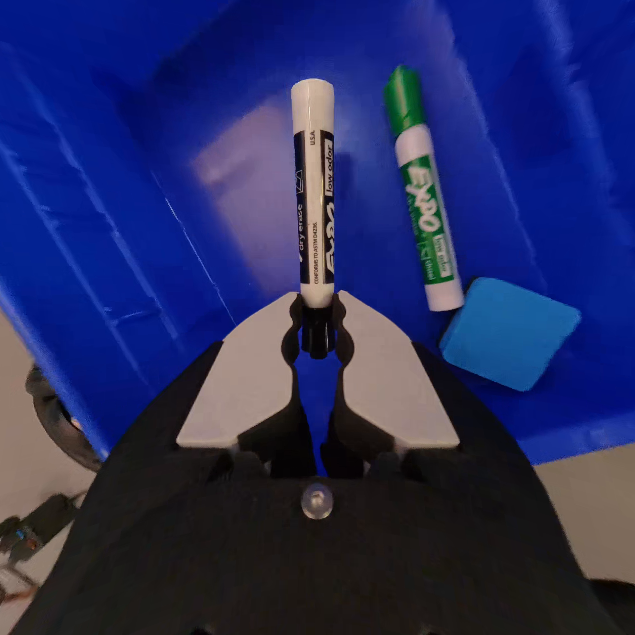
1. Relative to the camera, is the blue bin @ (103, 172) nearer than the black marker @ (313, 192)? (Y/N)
N
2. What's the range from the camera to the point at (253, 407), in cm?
approximately 7.0 cm
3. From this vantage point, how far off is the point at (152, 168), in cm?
approximately 17.5 cm
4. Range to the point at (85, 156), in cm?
approximately 13.7 cm
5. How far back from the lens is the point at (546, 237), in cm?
approximately 13.7 cm
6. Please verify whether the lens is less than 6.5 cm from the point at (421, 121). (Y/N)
N
